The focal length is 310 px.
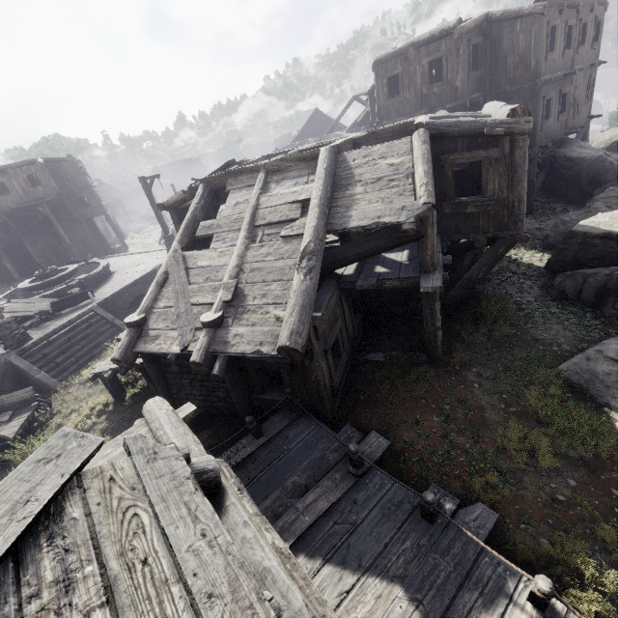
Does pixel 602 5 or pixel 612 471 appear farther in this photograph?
pixel 602 5

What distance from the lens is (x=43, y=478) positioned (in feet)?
7.63

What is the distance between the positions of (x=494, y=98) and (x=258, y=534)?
1989 cm

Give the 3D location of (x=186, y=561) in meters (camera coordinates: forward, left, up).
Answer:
(2.16, 0.85, -1.76)

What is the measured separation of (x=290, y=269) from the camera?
281 inches

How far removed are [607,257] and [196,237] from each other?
12.8 meters

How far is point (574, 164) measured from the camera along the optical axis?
15234mm

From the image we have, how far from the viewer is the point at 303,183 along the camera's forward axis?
8609 mm

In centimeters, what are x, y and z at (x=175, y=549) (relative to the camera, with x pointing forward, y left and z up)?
(220, 95, -172)

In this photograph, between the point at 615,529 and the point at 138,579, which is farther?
the point at 615,529

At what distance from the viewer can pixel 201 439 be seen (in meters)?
8.25

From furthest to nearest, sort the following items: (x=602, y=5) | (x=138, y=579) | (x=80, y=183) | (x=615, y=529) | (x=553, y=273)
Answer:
1. (x=80, y=183)
2. (x=602, y=5)
3. (x=553, y=273)
4. (x=615, y=529)
5. (x=138, y=579)

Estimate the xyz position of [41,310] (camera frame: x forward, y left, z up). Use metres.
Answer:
(14.93, 12.95, -0.07)

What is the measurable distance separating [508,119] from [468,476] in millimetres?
8017

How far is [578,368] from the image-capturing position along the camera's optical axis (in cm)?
714

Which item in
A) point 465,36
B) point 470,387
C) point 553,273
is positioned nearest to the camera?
point 470,387

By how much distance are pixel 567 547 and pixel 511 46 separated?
61.0 ft

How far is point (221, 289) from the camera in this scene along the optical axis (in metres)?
7.52

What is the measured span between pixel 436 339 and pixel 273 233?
5.21 meters

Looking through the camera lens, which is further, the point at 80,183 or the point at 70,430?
the point at 80,183

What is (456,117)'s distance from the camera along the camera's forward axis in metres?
9.29

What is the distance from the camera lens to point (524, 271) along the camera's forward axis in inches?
458

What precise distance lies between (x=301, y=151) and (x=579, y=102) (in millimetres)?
17648
